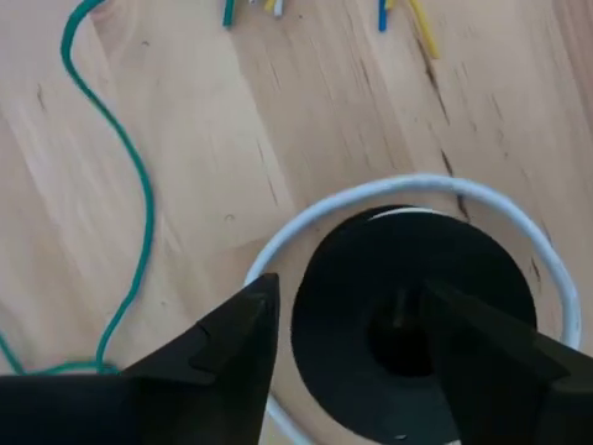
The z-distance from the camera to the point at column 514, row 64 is 12.9 centimetres.
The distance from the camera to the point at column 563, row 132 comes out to 12.9 centimetres.
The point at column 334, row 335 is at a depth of 11.8 centimetres.
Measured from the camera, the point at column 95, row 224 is 15.0 centimetres away.
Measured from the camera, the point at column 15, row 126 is 14.9 centimetres away.
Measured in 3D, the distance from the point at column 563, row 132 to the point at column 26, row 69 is 18.8 centimetres.
